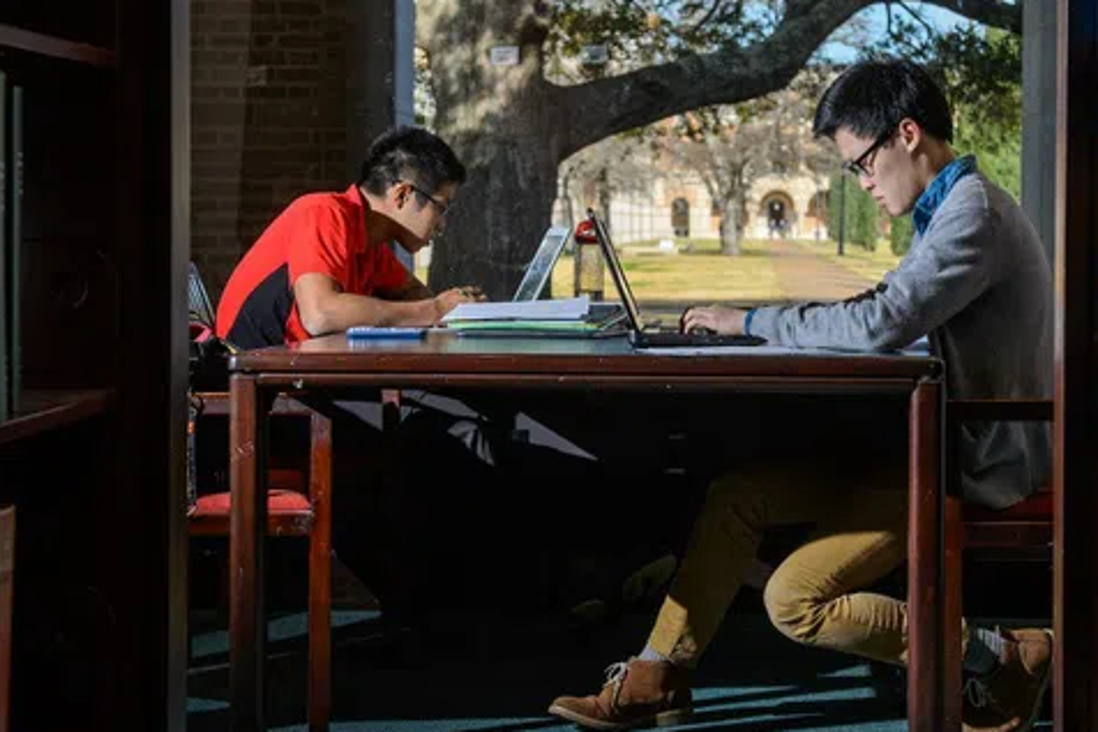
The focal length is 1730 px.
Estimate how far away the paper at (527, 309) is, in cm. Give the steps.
Opposite edges: (443, 316), (592, 308)
Actual size ~ 31.8 cm
Size in the image = sqrt((592 - 443)**2 + (316 - 308)**2) = 149 px
Depth = focal length * actual size / size in the image = 1730 * 31.8 / 149 = 369.2 cm
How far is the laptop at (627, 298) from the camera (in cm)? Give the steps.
Opposite edges: (585, 210), (758, 344)
Actual size ~ 44.4 cm
Size in the image = sqrt((758 - 585)**2 + (344 - 210)**2) = 219 px
Depth = focal length * actual size / size in the image = 1730 * 44.4 / 219 = 350.7 cm
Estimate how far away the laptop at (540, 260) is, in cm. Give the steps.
Opposite edges: (562, 225), (525, 301)
Actual size ~ 20.7 cm
Size in the image = sqrt((562 - 525)**2 + (301 - 225)**2) = 85 px
Depth = focal length * actual size / size in the image = 1730 * 20.7 / 85 = 421.3 cm
